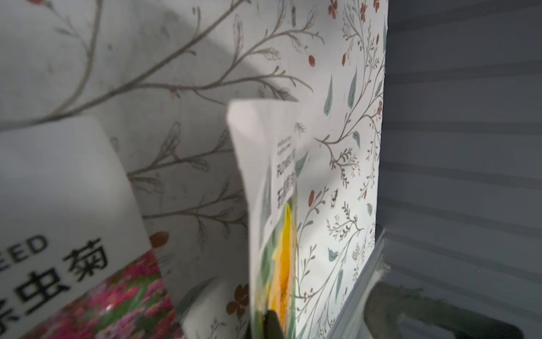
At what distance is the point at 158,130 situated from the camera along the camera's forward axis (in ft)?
0.267

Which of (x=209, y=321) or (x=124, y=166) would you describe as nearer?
(x=124, y=166)

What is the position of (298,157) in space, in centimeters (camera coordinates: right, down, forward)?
(1.7, -0.7, 15.8)

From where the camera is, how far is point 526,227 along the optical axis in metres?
0.302

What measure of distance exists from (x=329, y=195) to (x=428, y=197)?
0.231 metres

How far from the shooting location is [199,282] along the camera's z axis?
0.103 meters

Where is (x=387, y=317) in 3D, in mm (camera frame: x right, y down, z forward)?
(46, 55, 96)

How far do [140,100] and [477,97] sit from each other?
1.165 feet

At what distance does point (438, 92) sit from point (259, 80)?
290 millimetres

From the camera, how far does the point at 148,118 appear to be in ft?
0.256

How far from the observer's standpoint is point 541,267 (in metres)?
0.306

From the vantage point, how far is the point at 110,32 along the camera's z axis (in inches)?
2.66

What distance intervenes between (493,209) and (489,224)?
21mm

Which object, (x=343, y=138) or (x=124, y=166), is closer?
(x=124, y=166)

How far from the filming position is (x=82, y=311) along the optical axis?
6.7 cm

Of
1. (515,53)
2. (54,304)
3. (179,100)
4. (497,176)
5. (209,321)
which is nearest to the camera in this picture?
(54,304)

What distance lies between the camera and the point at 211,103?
0.322 ft
